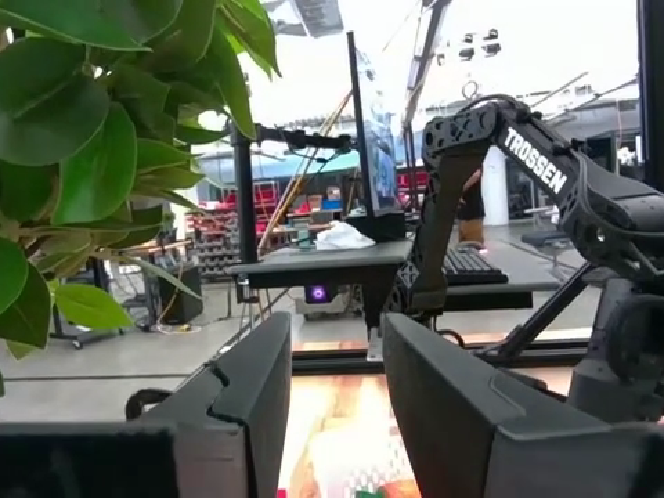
Operator: Please tell me the depth of point (343, 401) as seen from the camera.
Robot: about 0.634 meters
Operator: Looking at this photo, would you say point (296, 433) is nearer to the camera than point (119, 80)? Reply YES or NO.
Robot: NO
Operator: Estimate the extra distance from the camera to point (614, 231) compared with point (179, 168).
Robot: about 0.265 meters
Operator: Figure out the depth difference between point (458, 165) and the closer point (38, 154)
Robot: about 0.510 meters
